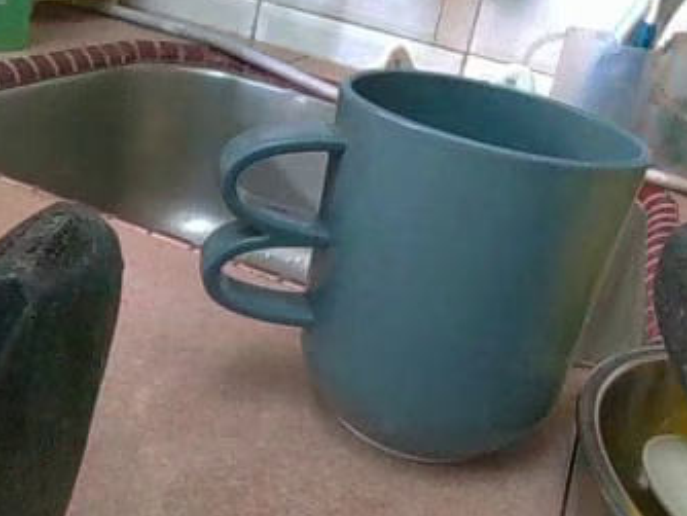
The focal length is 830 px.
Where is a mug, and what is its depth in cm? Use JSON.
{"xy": [476, 200], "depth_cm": 19.4}
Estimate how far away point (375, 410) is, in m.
0.226
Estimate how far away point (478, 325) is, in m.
0.207
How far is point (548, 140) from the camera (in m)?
0.258
